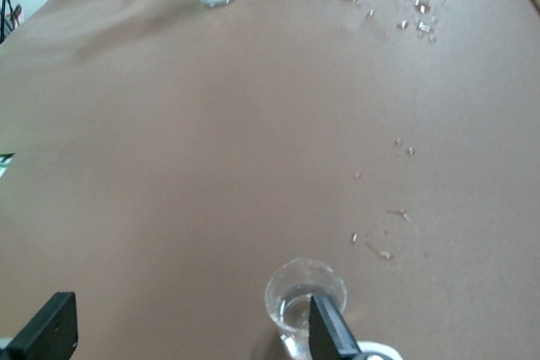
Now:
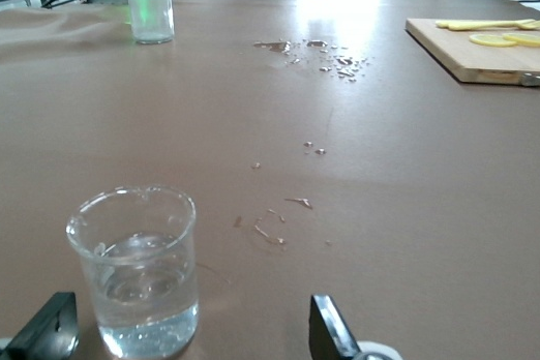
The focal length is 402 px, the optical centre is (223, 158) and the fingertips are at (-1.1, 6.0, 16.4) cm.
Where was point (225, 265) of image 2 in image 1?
[350, 281]
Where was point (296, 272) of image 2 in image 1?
[404, 284]
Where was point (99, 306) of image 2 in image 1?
[281, 328]
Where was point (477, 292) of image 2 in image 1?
out of view
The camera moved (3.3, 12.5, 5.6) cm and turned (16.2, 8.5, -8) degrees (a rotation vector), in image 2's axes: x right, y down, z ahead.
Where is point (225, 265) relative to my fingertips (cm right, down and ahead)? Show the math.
Match in image 1: (350, 281)
Lens distortion: small
With the camera's turn undone = (350, 281) rotated by (-16.2, -8.5, 8) degrees = (272, 429)
Parallax in y = 429 − 265 = 164 px
Pixels from centre = 429 − 158 = 271 px
Depth = (focal length × move down − pixels from centre × move ahead) ÷ parallax = (402 × 12.5 − 271 × 5.6) ÷ 164 = (5025 − 1517.6) ÷ 164 = 3507.4 ÷ 164 = 21.4 cm
Right of the camera = (x − centre x) × depth ÷ focal length = (225 − 223) × 21.4 ÷ 402 = 0.1 cm
Down from the camera = (y − centre y) × depth ÷ focal length = (265 − 158) × 21.4 ÷ 402 = 5.7 cm
Offset = (right, down, depth) − fingertips = (0.1, 5.7, 21.4) − (-1.1, 6.0, 16.4) = (1.2, -0.3, 5.0) cm
Would closing now pinch that exact spot? no
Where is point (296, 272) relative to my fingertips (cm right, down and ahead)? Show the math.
Match in image 1: (404, 284)
Lens distortion: small
With the camera's turn undone = (404, 284) rotated by (-16.2, -8.5, 8) degrees = (328, 437)
Parallax in y = 437 − 272 = 165 px
Pixels from centre = 437 − 158 = 279 px
Depth = (focal length × move down − pixels from centre × move ahead) ÷ parallax = (402 × 12.5 − 279 × 5.6) ÷ 165 = (5025 − 1562.4) ÷ 165 = 3462.6 ÷ 165 = 21.0 cm
Right of the camera = (x − centre x) × depth ÷ focal length = (296 − 223) × 21.0 ÷ 402 = 3.8 cm
Down from the camera = (y − centre y) × depth ÷ focal length = (272 − 158) × 21.0 ÷ 402 = 6.0 cm
Offset = (right, down, depth) − fingertips = (3.8, 6.0, 21.0) − (-1.1, 6.0, 16.4) = (4.9, 0.0, 4.6) cm
Would closing now pinch that exact spot? no
